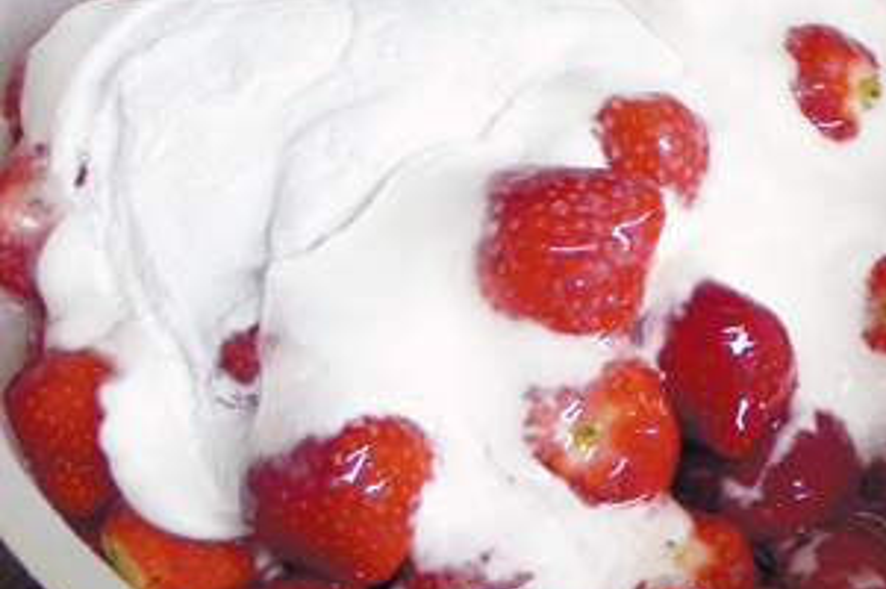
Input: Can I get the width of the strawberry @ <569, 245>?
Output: Approximately 3.4 cm.
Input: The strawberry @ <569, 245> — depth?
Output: Approximately 53.5 cm.
